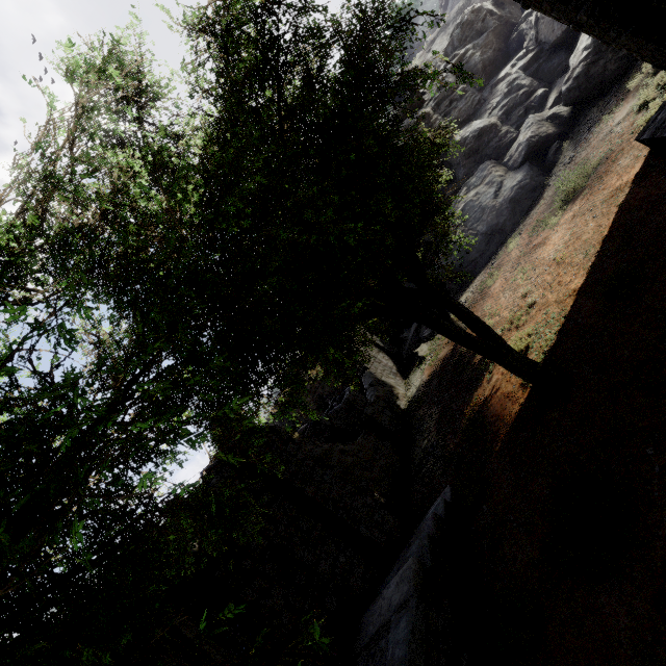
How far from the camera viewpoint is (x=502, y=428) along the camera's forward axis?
28.0 ft

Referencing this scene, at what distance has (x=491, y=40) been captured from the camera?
850 inches

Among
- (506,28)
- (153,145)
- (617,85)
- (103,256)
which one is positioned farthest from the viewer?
(506,28)

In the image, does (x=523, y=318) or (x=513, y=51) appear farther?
(x=513, y=51)

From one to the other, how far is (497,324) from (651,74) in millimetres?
10301

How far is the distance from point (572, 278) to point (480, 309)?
5.93 meters

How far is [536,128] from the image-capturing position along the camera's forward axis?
16.9 metres

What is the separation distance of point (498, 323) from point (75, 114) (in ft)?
42.0

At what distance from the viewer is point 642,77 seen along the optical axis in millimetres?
12484

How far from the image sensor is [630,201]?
880 centimetres

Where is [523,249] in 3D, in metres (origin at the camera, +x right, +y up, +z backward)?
(8.30, 3.64, -14.47)

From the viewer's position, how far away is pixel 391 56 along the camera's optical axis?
5.62 metres

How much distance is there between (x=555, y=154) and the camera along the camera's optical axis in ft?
53.9

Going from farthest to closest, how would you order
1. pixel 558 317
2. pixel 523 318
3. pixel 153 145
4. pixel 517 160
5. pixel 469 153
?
pixel 469 153
pixel 517 160
pixel 523 318
pixel 558 317
pixel 153 145

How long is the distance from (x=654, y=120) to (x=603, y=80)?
27.2ft

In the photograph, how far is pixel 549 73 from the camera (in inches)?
766

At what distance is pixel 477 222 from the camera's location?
63.1ft

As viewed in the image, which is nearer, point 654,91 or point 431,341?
point 654,91

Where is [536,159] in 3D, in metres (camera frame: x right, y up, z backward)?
(10.63, 9.06, -17.41)

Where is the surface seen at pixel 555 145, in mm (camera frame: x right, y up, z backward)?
(10977, 9281, -16453)

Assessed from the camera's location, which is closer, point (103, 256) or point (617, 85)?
point (103, 256)

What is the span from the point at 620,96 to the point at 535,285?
9436 mm

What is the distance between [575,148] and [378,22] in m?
13.0
